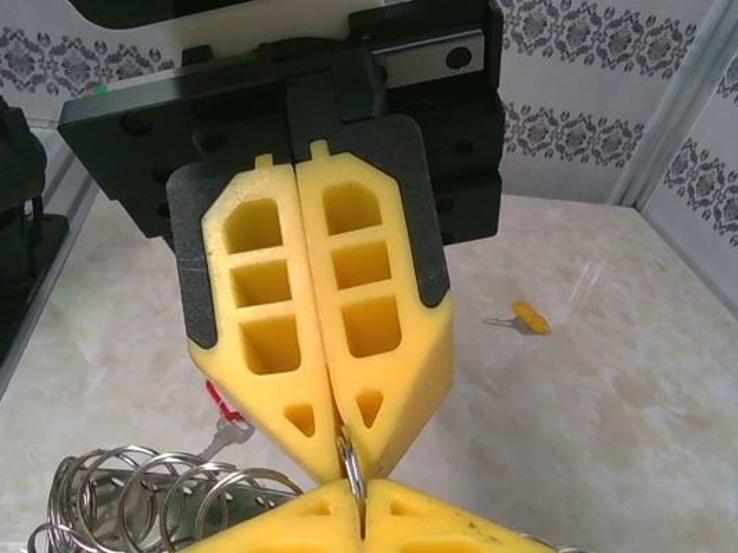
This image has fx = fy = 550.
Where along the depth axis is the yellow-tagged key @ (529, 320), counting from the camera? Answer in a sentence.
Relative to the camera, the yellow-tagged key @ (529, 320) sits at a depth of 53.5 centimetres.
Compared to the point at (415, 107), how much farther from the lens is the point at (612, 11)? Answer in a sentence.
The depth offset of the point at (612, 11) relative to the point at (415, 107) is 55.0 centimetres.
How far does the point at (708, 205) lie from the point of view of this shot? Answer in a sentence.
From the lens, the point at (708, 205) is about 72.4 centimetres away.
